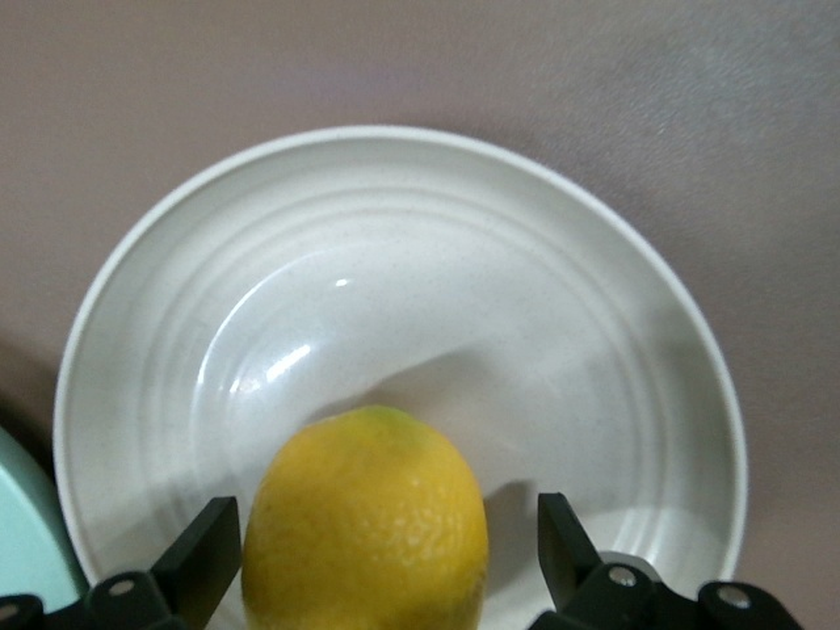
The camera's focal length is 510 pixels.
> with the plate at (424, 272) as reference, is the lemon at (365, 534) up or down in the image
down
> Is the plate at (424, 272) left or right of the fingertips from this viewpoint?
right
